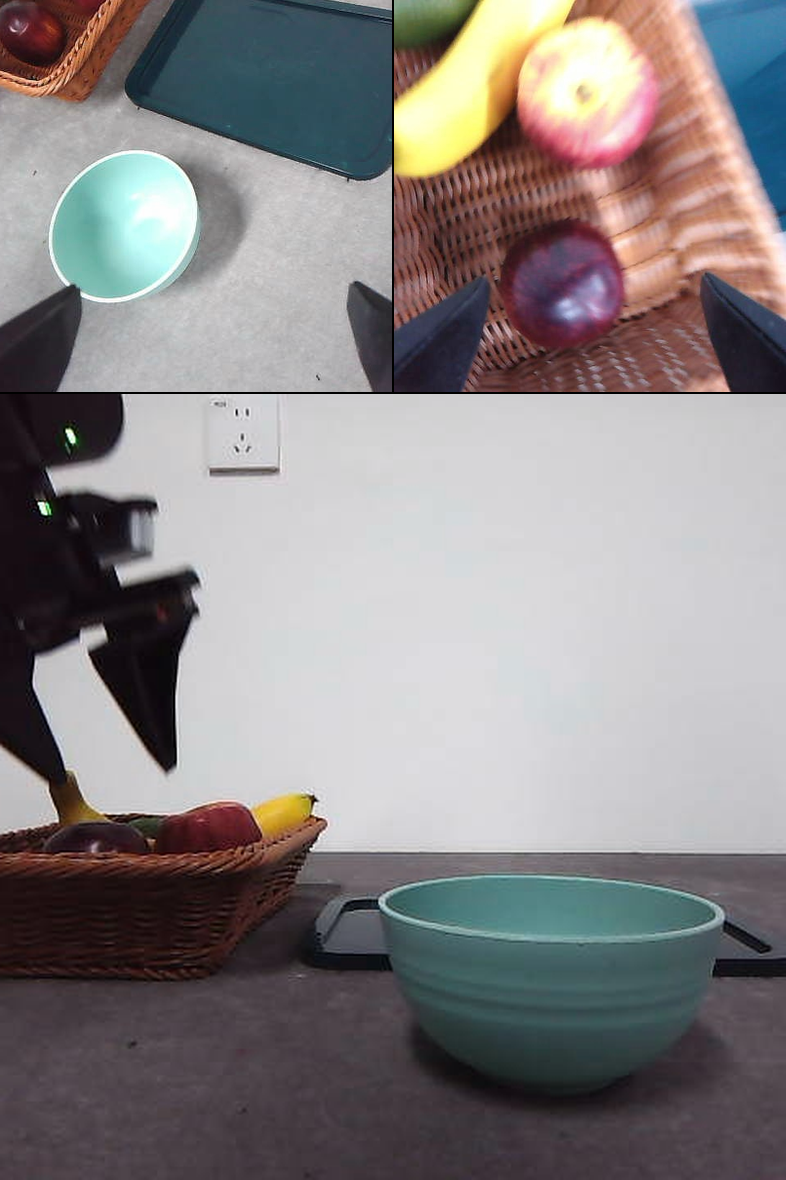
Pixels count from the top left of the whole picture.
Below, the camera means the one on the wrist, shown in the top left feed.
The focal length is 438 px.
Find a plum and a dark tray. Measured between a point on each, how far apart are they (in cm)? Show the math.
Plum: pixel (31, 32), depth ≈ 44.9 cm
Dark tray: pixel (285, 71), depth ≈ 40.7 cm
Offset across the image ≈ 25.6 cm
Depth offset = 44.9 − 40.7 = 4.2 cm
Distance = √(offset across the image² + depth offset²) = √(25.6² + 4.2²) = 25.9 cm
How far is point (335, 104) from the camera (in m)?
0.38
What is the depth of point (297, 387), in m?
0.30
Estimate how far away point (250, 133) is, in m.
0.39
